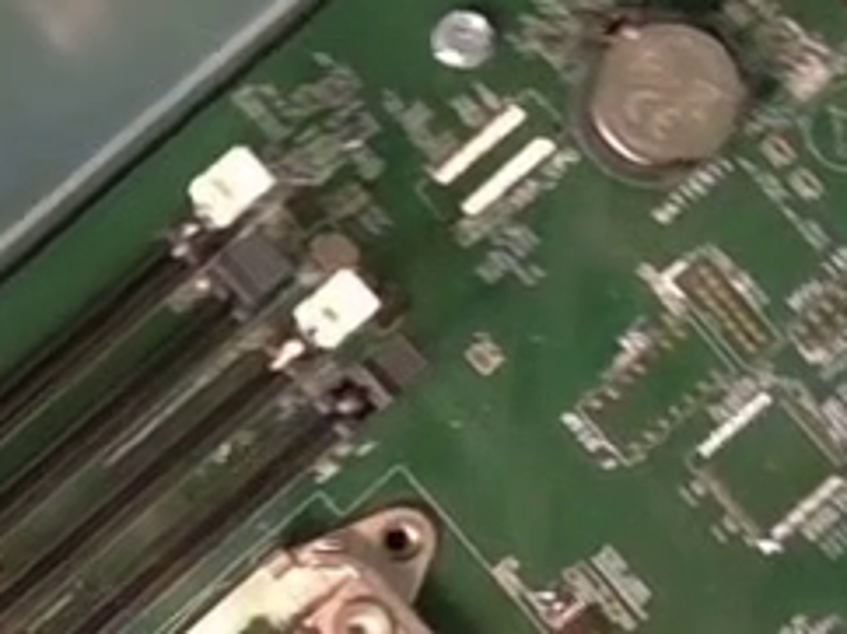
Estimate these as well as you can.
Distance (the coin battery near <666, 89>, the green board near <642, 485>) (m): 0.05
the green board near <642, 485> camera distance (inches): 8
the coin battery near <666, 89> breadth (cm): 2
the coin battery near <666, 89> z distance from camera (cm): 19
